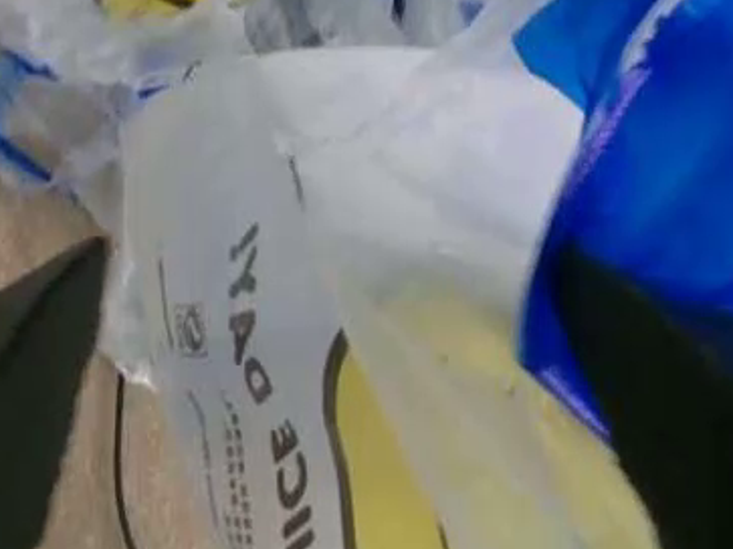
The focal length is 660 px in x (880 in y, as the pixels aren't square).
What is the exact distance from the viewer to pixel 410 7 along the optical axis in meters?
0.71

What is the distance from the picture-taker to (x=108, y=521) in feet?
1.65

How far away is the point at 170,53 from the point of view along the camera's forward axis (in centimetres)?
43.5

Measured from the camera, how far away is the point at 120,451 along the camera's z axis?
1.726 feet

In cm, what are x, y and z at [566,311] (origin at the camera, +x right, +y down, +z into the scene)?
(3.7, 0.5, 12.8)

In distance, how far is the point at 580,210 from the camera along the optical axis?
121mm

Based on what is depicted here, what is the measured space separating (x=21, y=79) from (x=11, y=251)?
0.10m

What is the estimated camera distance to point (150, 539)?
1.788ft

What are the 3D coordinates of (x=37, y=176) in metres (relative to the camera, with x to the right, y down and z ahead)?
(-0.256, -0.058, 0.480)

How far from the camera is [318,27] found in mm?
649

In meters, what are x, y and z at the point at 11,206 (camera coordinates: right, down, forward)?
(-0.272, -0.039, 0.469)

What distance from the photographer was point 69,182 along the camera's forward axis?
0.50 meters

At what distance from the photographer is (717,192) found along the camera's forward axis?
0.11m
